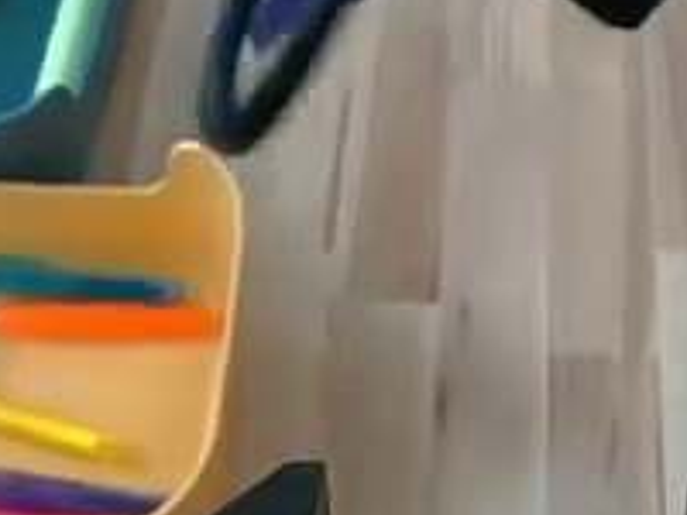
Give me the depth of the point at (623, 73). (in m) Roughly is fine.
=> Approx. 0.51 metres.
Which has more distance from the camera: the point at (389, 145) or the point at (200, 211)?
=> The point at (389, 145).
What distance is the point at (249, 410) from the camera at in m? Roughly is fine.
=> Approx. 0.43 metres.
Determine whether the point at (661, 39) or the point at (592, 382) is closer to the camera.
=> The point at (592, 382).
